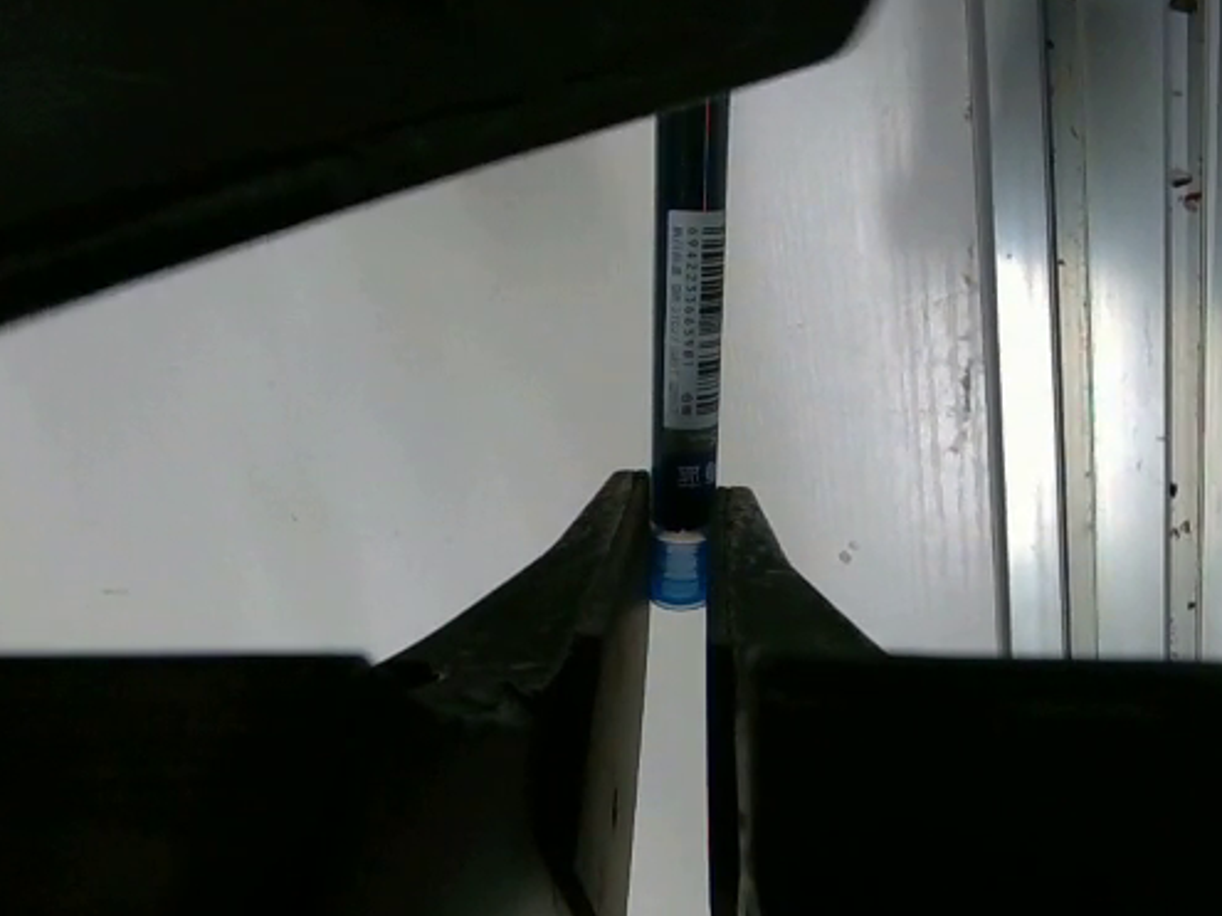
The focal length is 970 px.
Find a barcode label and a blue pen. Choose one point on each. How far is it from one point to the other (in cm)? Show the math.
Barcode label: pixel (697, 233), depth ~ 12.5 cm
Blue pen: pixel (689, 137), depth ~ 12.2 cm
Gap in the image plane ~ 1.2 cm
Depth gap = 12.5 - 12.2 = 0.3 cm
Total distance = sqrt(gap in the image plane**2 + depth gap**2) = sqrt(1.2**2 + 0.3**2) = 1.2 cm
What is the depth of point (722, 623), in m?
0.089
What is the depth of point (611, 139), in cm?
27.9
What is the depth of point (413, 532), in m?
0.357
